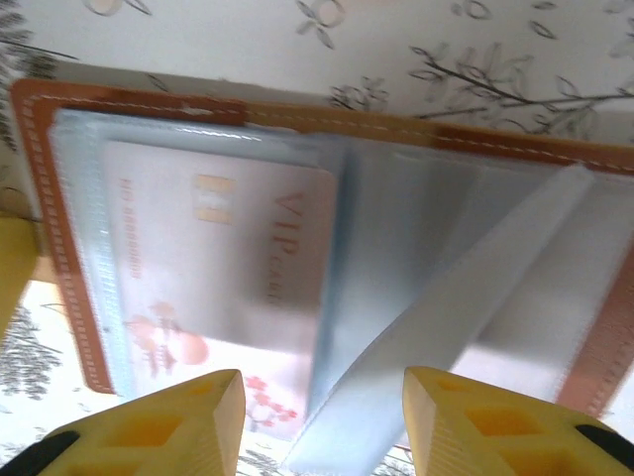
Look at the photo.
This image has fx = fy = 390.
Depth of point <92, 278> minus depth of point <104, 128>?
Approximately 0.021 m
What depth would a depth sensor at the camera report for the loose sleeve leaf at pixel <446, 327>?
Approximately 0.101 m
How far is it from the loose sleeve leaf at pixel <446, 327> over to point <327, 315>?
Approximately 0.032 m
Could you estimate how far point <365, 309> is from the camera?
Approximately 0.106 m
What depth would a depth sensor at the camera report for point <111, 369>?
Approximately 0.130 m
Estimate depth: point <255, 165>.
Approximately 0.088 m
From where this photo was taken, how far away is point <327, 315>?
Approximately 0.106 m
